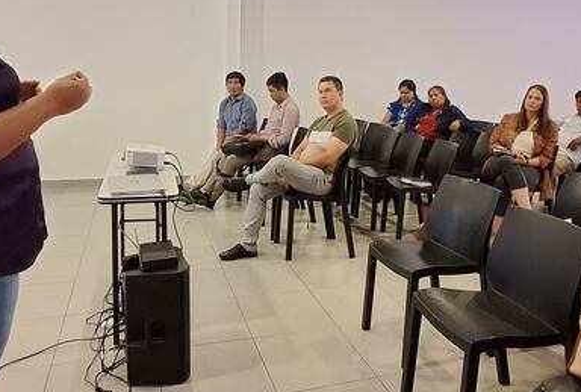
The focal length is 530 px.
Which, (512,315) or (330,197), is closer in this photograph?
(512,315)

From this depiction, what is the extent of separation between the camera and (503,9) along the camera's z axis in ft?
22.7

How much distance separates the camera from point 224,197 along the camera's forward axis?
18.0 ft

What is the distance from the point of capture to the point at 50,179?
231 inches

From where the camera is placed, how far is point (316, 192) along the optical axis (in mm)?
3526

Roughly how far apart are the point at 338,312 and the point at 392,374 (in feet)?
2.17

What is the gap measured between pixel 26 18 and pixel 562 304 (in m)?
5.65

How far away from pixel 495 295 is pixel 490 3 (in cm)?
609

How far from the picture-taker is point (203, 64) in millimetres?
6008

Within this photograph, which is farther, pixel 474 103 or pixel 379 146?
pixel 474 103

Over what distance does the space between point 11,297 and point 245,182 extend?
3.00m

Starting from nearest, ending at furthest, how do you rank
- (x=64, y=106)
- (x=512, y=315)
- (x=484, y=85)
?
(x=64, y=106) → (x=512, y=315) → (x=484, y=85)

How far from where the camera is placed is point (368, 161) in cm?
482

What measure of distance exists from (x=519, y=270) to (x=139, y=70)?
16.5 ft

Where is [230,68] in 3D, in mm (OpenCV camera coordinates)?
(-590, -1309, 5837)

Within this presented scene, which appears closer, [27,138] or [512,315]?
[27,138]

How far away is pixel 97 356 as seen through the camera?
2273mm

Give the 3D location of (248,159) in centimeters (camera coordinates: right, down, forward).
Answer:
(-34, -30, 478)

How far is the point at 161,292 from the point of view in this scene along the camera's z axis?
2.00m

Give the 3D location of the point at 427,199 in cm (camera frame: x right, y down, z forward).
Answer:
(115, 3, 433)

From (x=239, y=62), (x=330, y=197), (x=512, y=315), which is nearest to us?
(x=512, y=315)

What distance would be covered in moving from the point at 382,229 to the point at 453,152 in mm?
980

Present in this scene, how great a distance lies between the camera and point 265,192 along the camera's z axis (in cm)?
366
